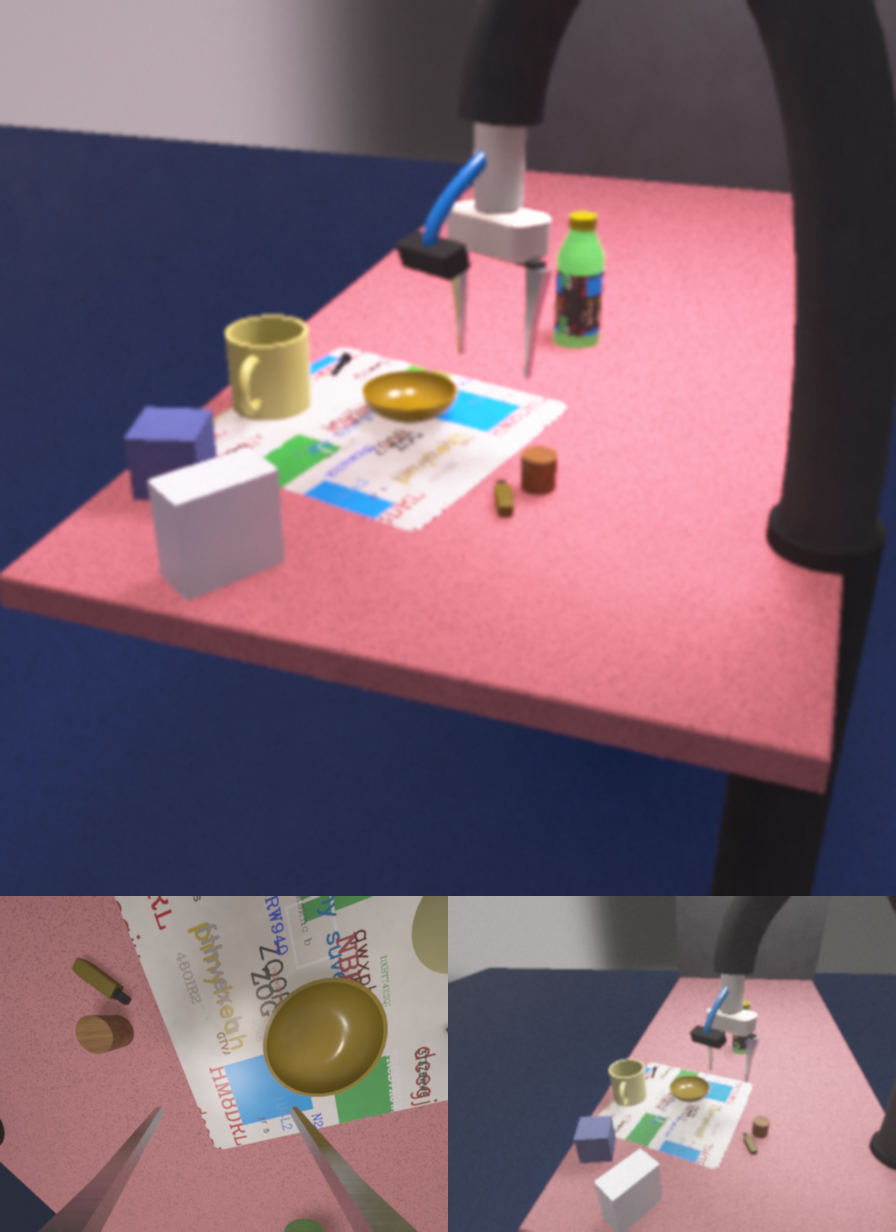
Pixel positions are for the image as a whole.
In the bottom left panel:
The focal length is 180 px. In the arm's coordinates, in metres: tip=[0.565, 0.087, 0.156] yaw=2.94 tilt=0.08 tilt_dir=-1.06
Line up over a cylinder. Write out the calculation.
Cylinder: pixel (104, 1032)
Going straight down, the gripper lands at: (229, 1076)
Error right in the picture: about -0.100 m
Error up in the picture: about 0.048 m
Picture right, in the arm's axes = (cos(yaw), sin(yaw)) = (cos(2.94), sin(2.94)) = (-0.980, 0.200)
Picture up, in the arm's axes = (-sin(yaw), cos(yaw)) = (-0.200, -0.980)
Move = error right * picture right + error up * picture up = -0.100 * (-0.980, 0.200) + 0.048 * (-0.200, -0.980) = (0.088, -0.067) m
Goal = tip + move = (0.565, 0.087) + (0.088, -0.067) = (0.653, 0.020) m
Length of the move = sqrt(0.088^2 + (-0.067)^2) = 0.111 m
Lined up already (within 0.02 m)? 0.111 >= 0.02, so no
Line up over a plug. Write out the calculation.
Plug: pixel (100, 980)
Going straight down, the gripper lands at: (229, 1076)
Error right in the picture: about -0.108 m
Error up in the picture: about 0.090 m
Picture right, in the arm's axes = (cos(yaw), sin(yaw)) = (cos(2.94), sin(2.94)) = (-0.980, 0.200)
Picture up, in the arm's axes = (-sin(yaw), cos(yaw)) = (-0.200, -0.980)
Move = error right * picture right + error up * picture up = -0.108 * (-0.980, 0.200) + 0.090 * (-0.200, -0.980) = (0.088, -0.110) m
Goal = tip + move = (0.565, 0.087) + (0.088, -0.110) = (0.653, -0.023) m
Length of the move = sqrt(0.088^2 + (-0.110)^2) = 0.141 m
Lined up already (within 0.02 m)? 0.141 >= 0.02, so no
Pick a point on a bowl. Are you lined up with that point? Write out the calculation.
Bowl: pixel (325, 1037)
Going straight down, the gripper lands at: (229, 1076)
Error right in the picture: about 0.087 m
Error up in the picture: about 0.041 m
Picture right, in the arm's axes = (cos(yaw), sin(yaw)) = (cos(2.94), sin(2.94)) = (-0.980, 0.200)
Picture up, in the arm's axes = (-sin(yaw), cos(yaw)) = (-0.200, -0.980)
Move = error right * picture right + error up * picture up = 0.087 * (-0.980, 0.200) + 0.041 * (-0.200, -0.980) = (-0.093, -0.023) m
Goal = tip + move = (0.565, 0.087) + (-0.093, -0.023) = (0.472, 0.064) m
Length of the move = sqrt((-0.093)^2 + (-0.023)^2) = 0.096 m
Lined up (within 0.02 m)? 0.096 >= 0.02, so no
